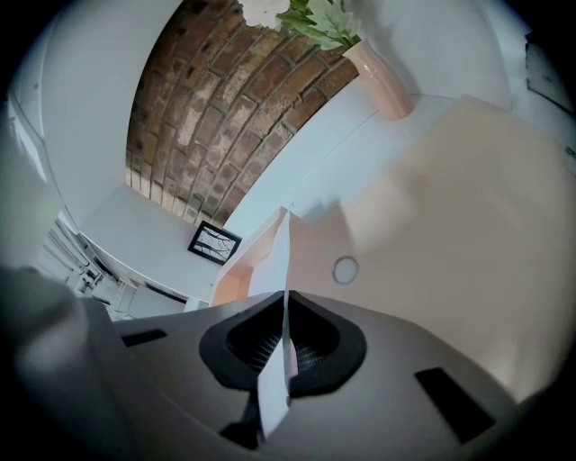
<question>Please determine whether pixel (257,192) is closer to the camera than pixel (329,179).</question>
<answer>No</answer>
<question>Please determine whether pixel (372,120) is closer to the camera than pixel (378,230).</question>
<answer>No</answer>
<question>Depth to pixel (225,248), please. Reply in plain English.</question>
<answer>About 0.456m from the camera.</answer>
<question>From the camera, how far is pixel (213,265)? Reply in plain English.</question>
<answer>The camera is 0.437m from pixel (213,265).</answer>
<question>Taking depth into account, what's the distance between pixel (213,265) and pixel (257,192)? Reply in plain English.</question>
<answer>Somewhere around 0.304m.</answer>
